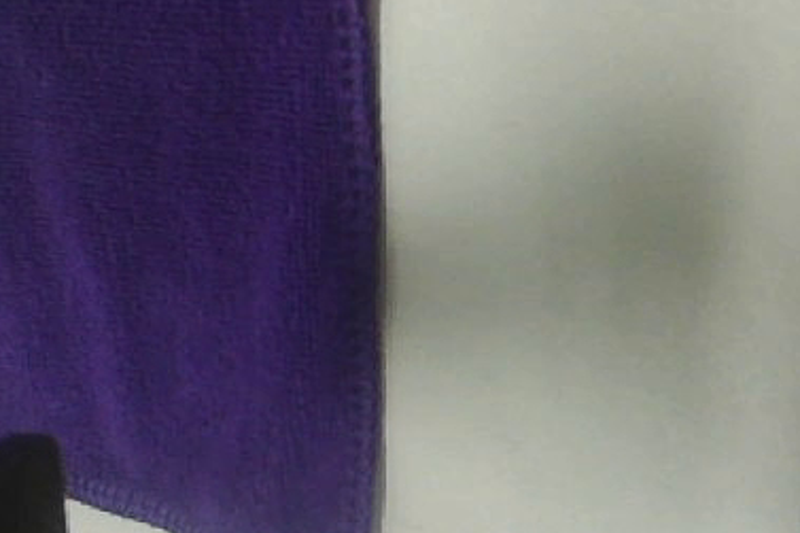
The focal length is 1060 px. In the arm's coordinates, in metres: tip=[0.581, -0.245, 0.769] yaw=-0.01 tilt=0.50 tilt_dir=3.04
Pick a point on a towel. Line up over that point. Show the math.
Towel: pixel (68, 130)
Spot straight below the gripper: (510, 432)
Error right in the picture ≈ -0.071 m
Error up in the picture ≈ 0.031 m
Picture right, in the arm's axes = (cos(yaw), sin(yaw)) = (cos(-0.01), sin(-0.01)) = (1.000, -0.010)
Picture up, in the arm's axes = (-sin(yaw), cos(yaw)) = (0.010, 1.000)
Move = error right × picture right + error up × picture up = -0.071 × (1.000, -0.010) + 0.031 × (0.010, 1.000) = (-0.071, 0.032) m
Target = tip + move = (0.581, -0.245) + (-0.071, 0.032) = (0.510, -0.213) m
Length of the move = √((-0.071)² + 0.032²) = 0.078 m
Already lined up (within 0.02 m)? 0.078 ≥ 0.02, so no
